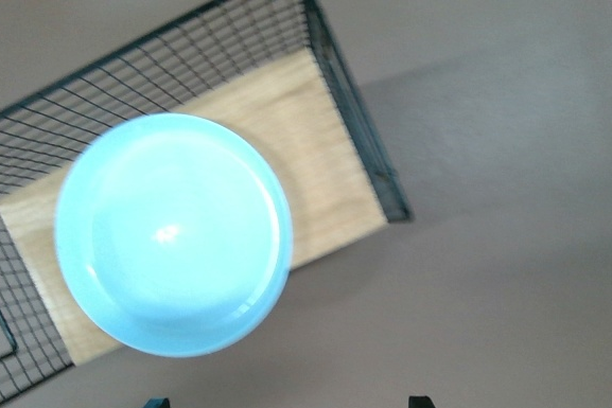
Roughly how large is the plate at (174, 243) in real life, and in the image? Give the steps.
True span ≈ 18.4 cm
Opposite edges: (173, 113), (173, 355)
Span in pixels = 355 - 113 = 242 px
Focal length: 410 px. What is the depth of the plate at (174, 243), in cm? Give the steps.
Distance from the camera = focal length · true span / span in pixels = 410 · 18.4 / 242 = 31.2 cm
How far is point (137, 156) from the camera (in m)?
0.320
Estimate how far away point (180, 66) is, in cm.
47.5
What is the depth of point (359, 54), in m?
0.463
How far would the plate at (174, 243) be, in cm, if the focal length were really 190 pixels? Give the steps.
Distance from the camera = focal length · true span / span in pixels = 190 · 18.4 / 242 = 14.4 cm
